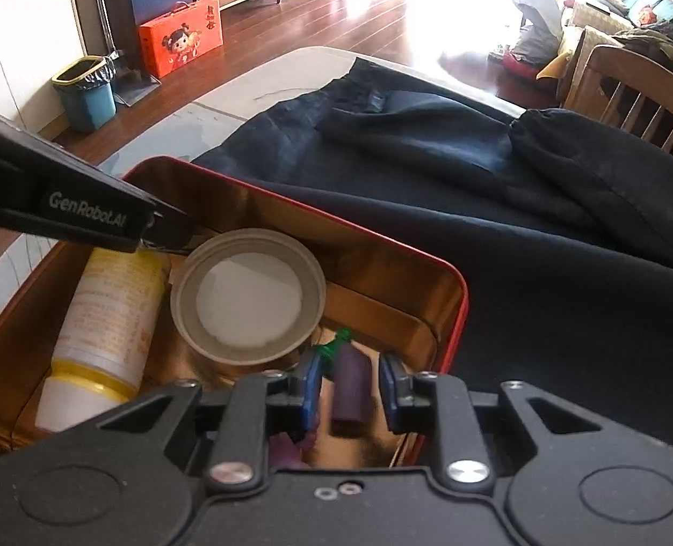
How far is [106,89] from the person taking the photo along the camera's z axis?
55.28 inches

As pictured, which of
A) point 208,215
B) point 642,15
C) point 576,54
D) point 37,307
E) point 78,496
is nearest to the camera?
point 78,496

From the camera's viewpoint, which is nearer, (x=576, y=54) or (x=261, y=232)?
(x=261, y=232)

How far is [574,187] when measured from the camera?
10.32 inches

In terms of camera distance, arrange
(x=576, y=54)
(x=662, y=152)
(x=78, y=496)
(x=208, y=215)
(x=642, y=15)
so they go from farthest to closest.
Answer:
(x=642, y=15)
(x=576, y=54)
(x=662, y=152)
(x=208, y=215)
(x=78, y=496)

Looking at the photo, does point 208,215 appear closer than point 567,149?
Yes

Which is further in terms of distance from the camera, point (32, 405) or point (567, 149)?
point (567, 149)

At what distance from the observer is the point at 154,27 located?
150.1 cm

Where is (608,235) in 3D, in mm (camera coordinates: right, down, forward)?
(205, -28, 251)

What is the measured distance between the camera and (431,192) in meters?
0.278

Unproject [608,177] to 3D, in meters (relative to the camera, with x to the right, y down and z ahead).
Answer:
(0.212, -0.074, 0.255)

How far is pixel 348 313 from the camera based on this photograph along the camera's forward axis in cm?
21.4

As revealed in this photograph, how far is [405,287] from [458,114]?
20.5cm

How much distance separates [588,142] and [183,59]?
2082mm

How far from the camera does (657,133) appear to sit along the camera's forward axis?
661 millimetres

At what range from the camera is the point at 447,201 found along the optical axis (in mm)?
274

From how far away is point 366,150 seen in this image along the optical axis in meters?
0.292

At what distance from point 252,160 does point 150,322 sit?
0.161 meters

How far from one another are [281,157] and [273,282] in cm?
13.4

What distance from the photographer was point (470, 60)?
2145 millimetres

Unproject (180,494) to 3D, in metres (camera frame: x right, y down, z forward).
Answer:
(-0.024, 0.033, 0.050)

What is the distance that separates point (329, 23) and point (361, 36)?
0.296m

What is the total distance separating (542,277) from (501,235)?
0.035 m
